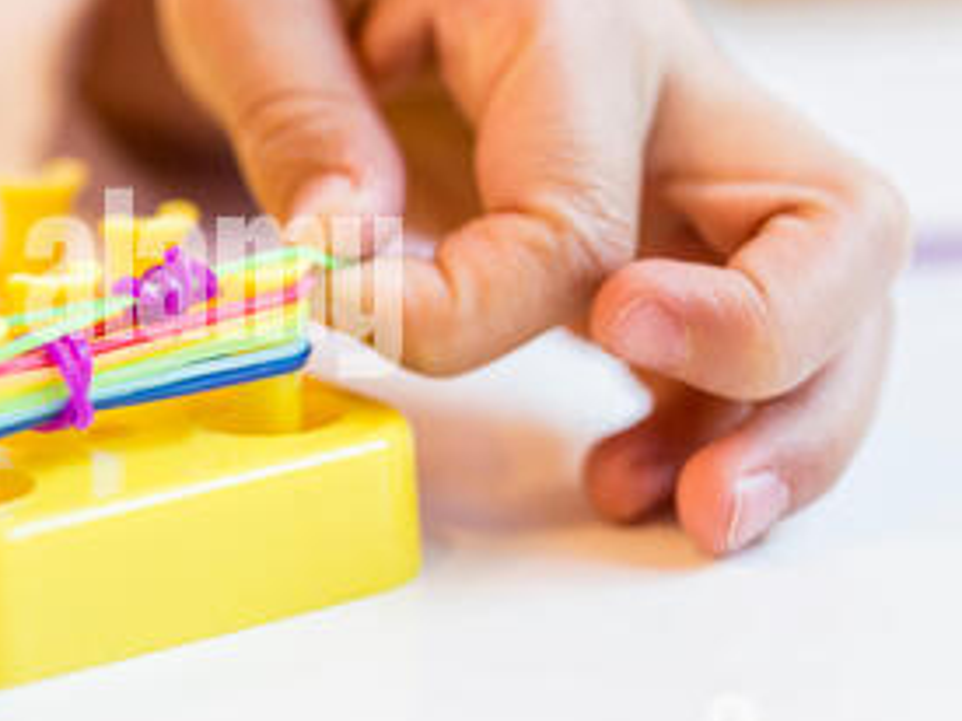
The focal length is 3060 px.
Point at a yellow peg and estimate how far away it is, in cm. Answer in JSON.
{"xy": [33, 211], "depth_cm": 34.7}
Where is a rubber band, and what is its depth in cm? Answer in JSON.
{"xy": [131, 348], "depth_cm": 30.2}
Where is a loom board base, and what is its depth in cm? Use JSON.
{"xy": [134, 544], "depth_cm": 29.0}
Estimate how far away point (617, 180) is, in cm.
33.1
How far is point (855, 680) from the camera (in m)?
0.285
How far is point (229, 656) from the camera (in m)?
0.291
